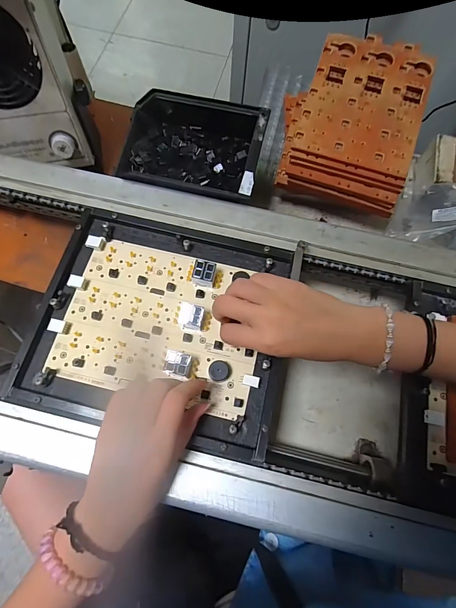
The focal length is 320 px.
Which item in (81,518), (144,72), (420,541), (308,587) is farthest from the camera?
(144,72)

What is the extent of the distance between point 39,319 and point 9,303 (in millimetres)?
257

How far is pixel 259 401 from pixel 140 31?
5.929 ft

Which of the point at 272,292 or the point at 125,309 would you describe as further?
the point at 125,309

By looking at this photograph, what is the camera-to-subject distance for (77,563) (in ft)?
0.839

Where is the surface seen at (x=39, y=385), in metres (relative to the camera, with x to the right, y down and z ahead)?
(-0.191, 0.082, 0.326)

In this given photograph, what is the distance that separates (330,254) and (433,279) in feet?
0.397

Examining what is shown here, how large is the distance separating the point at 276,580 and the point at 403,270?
38.6 cm

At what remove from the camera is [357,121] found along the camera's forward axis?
419mm

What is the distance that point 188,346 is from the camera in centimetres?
35.1

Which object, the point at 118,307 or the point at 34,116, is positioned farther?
the point at 34,116

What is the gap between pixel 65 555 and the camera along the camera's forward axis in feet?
0.843

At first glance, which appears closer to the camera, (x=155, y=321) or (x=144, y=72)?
(x=155, y=321)

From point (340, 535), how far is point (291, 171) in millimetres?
416

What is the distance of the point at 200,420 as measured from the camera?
326 mm

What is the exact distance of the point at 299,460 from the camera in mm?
387

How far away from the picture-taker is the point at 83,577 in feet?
0.826

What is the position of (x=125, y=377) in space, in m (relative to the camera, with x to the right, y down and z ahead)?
(-0.108, 0.077, 0.339)

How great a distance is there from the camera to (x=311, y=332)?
27.3 cm

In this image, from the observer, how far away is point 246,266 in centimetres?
38.6

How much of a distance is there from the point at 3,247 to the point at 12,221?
0.044 m

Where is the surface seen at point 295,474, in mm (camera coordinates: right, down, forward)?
(66, 167, 316)

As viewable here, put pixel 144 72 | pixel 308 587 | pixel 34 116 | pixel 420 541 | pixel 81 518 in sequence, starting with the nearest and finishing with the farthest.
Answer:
pixel 81 518 → pixel 420 541 → pixel 308 587 → pixel 34 116 → pixel 144 72
